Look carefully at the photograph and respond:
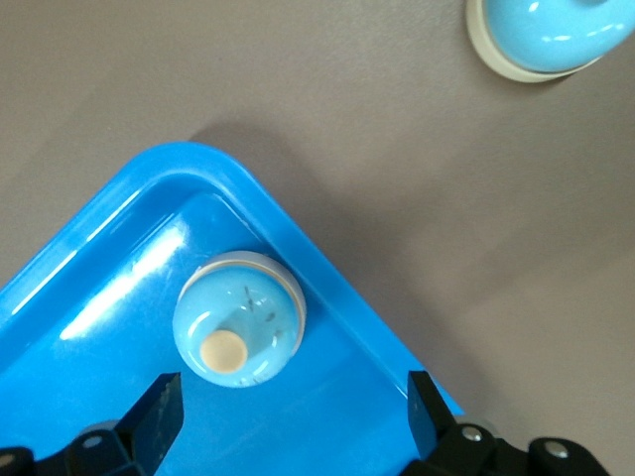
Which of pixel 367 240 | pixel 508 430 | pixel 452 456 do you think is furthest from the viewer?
pixel 508 430

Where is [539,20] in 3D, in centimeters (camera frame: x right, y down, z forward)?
(7.9, -7.9, 13.6)

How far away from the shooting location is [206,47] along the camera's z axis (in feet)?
0.564

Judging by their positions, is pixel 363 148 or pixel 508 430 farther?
pixel 508 430

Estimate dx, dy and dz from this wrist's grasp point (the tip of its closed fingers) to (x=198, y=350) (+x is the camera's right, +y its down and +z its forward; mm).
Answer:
(-41, -12, 1)

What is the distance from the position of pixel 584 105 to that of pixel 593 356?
132 millimetres

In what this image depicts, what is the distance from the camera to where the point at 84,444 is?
0.331ft

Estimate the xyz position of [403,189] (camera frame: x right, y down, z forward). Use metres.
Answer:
(0.040, -0.024, 0.186)

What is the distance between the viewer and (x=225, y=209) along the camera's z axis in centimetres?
18.6

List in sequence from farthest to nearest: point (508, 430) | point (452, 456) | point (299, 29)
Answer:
point (508, 430) → point (299, 29) → point (452, 456)

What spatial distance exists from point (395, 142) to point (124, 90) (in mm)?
129

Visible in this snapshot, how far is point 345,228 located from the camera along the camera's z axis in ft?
0.627

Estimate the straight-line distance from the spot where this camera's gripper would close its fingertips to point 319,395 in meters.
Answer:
0.057

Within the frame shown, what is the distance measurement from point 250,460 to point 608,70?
274 mm

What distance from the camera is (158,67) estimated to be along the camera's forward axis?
0.574ft

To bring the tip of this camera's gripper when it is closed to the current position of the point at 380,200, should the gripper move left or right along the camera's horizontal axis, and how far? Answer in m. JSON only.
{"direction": "right", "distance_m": 0.040}

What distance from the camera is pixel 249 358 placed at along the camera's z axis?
16.3 cm

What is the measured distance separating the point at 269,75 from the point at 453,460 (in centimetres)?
16.2

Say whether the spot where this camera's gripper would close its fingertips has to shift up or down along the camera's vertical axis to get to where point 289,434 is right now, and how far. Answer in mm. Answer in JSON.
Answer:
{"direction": "down", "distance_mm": 53}

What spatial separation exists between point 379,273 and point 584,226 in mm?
104

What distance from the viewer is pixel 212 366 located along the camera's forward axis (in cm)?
16.3

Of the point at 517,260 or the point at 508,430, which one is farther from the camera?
the point at 508,430

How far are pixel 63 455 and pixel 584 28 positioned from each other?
21.0cm

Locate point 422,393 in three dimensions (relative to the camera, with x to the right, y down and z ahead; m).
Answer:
(0.034, 0.052, 0.129)

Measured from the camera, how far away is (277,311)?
16.4cm

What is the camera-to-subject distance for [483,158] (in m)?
0.181

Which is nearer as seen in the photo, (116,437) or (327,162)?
(116,437)
